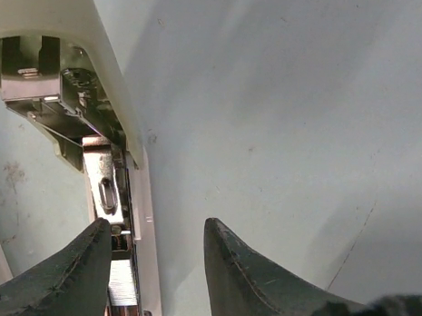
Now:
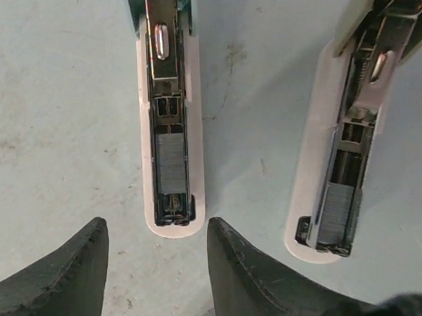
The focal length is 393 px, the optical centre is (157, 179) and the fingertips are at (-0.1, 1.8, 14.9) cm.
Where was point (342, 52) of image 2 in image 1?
[78, 167]
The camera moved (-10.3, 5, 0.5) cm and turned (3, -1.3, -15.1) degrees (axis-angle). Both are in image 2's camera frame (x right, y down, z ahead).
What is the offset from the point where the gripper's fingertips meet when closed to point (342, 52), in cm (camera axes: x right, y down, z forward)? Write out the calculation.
In image 1: (78, 167)
Lens distortion: small
Without the rotation = (78, 167) rotated by (-3, 1.3, 15.1) degrees = (90, 168)
Parallax in x = 90 - 342 = -252 px
Pixels from centre = 90 - 157 = -67 px
Depth = (focal length · move right - pixels from centre · move ahead) / parallax = (393 · (-10.3) - (-67) · 0.5) / (-252) = (-4047.9 - (-33.5)) / (-252) = -4014.4 / (-252) = 15.9 cm
Right of the camera = (x - centre x) · depth / focal length = (342 - 157) · 15.9 / 393 = 7.5 cm
Down from the camera = (y - centre y) · depth / focal length = (52 - 179) · 15.9 / 393 = -5.1 cm
Offset = (right, down, depth) - fingertips = (7.5, -5.1, 15.9) - (-0.1, 1.8, 14.9) = (7.6, -6.9, 1.0) cm
Would closing now pinch that exact spot? no
